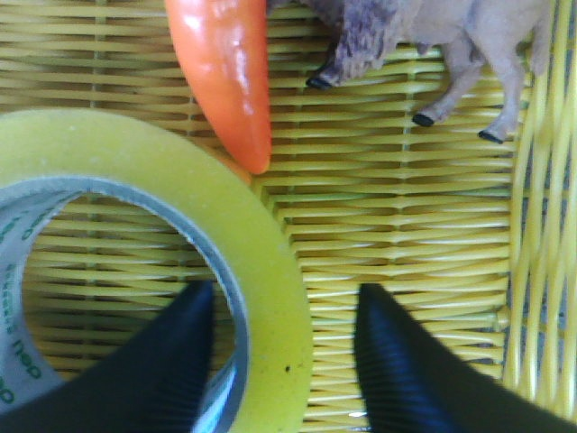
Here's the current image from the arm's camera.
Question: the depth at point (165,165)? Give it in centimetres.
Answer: 10.2 centimetres from the camera.

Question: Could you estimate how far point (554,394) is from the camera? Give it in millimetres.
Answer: Around 134 millimetres.

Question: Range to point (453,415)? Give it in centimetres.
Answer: Roughly 6.1 centimetres.

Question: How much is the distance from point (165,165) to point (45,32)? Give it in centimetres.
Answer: It's about 7.8 centimetres.

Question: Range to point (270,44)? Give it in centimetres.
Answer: 13.9 centimetres or so.

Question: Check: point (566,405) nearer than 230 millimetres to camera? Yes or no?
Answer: yes

